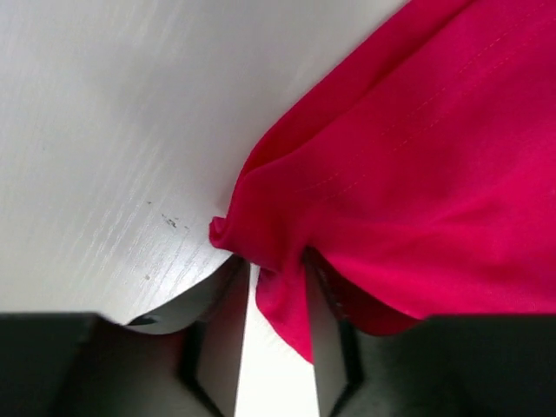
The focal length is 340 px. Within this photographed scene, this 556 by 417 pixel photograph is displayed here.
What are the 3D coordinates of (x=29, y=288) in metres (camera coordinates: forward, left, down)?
(0.155, 0.116, 0.034)

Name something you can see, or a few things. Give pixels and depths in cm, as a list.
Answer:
- t-shirt hem [417, 156]: 12.5 cm

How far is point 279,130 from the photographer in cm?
12.0

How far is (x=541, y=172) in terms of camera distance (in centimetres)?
12.6

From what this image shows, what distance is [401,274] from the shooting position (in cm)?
14.4

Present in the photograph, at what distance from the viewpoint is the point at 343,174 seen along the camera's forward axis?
126mm

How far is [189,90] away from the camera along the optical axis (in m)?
0.115

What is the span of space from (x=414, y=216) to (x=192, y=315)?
95 mm

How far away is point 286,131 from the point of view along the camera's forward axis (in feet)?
0.394

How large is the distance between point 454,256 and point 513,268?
0.027 m

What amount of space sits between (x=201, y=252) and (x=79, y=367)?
0.117m

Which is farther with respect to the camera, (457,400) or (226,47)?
(226,47)

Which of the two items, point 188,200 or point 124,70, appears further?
point 188,200

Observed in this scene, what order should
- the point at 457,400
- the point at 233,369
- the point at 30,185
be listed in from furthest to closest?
the point at 30,185, the point at 233,369, the point at 457,400

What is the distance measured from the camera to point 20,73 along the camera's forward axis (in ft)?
0.365

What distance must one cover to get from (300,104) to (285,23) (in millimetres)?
25

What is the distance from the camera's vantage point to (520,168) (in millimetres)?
126

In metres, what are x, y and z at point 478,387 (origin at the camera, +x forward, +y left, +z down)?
(0.029, -0.017, 0.015)
